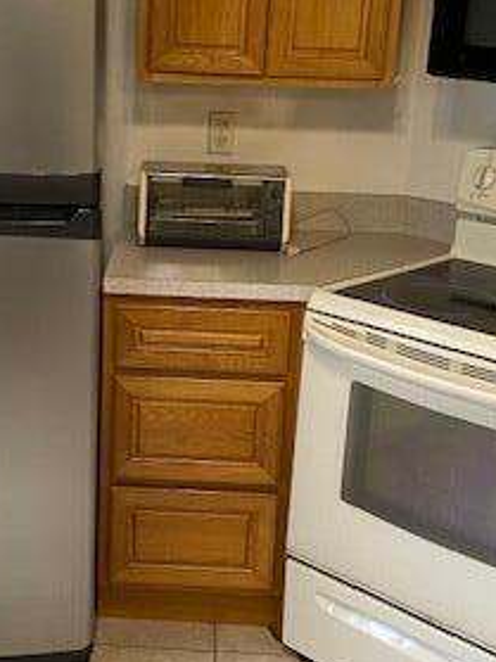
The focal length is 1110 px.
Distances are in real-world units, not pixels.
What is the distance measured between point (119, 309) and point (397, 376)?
63 centimetres

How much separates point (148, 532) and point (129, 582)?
0.14 metres

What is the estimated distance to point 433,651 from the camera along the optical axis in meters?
2.32

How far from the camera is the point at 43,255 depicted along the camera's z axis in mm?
2158

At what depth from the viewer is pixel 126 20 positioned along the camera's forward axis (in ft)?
9.39

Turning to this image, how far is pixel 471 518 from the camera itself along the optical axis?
7.23 ft

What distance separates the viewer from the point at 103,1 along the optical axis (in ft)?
7.04

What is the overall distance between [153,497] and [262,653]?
451mm

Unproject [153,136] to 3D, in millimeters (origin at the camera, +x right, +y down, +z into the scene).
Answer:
(-254, -518, 2950)

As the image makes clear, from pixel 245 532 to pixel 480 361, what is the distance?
30.9 inches

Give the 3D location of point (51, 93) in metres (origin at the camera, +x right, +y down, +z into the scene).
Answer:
(-0.37, -0.45, 2.07)

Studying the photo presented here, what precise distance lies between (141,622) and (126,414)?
1.83 ft

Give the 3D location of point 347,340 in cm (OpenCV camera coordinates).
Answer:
(20, 2, 230)

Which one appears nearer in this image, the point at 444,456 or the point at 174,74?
the point at 444,456

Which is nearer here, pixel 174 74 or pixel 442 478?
pixel 442 478

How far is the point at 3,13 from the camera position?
6.60 feet

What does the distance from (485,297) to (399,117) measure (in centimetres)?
75

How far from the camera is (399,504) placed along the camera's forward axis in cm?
232

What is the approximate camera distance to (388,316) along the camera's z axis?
2.25 m

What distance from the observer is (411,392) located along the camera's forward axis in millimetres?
2210
